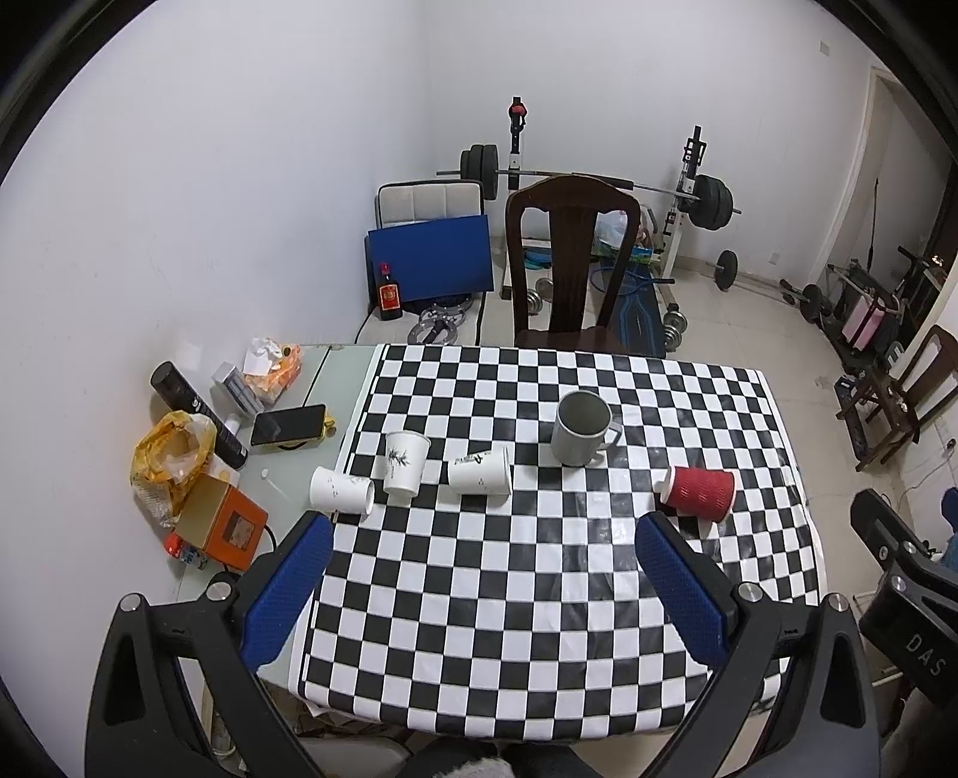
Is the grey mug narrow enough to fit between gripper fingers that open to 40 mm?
no
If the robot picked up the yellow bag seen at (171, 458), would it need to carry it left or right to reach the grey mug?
right
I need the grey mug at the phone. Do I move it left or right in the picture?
left
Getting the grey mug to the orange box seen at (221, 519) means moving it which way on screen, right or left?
left
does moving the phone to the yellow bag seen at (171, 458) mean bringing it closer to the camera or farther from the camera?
closer
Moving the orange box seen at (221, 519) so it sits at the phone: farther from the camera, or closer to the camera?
farther
